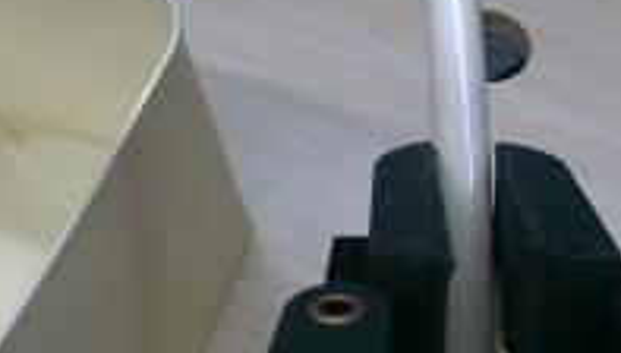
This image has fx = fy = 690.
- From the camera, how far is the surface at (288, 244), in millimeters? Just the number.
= 325
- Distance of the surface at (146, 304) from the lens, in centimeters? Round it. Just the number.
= 24
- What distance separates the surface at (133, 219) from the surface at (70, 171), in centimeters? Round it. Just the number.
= 16
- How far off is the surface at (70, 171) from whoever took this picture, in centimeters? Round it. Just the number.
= 35
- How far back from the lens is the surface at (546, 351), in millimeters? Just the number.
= 73
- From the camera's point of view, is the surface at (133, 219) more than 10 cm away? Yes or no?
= Yes.
